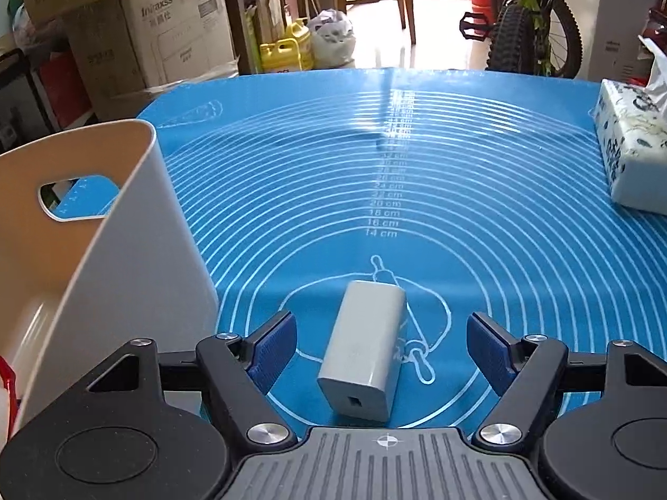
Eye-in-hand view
the white charger is the destination; in depth from the camera, the tissue box at [659, 169] goes closer
Horizontal move in the image needed to bring the white charger to the tissue box at [659, 169]: right.
In image terms, the vertical direction the white charger must move to reach the tissue box at [659, 169] is up.
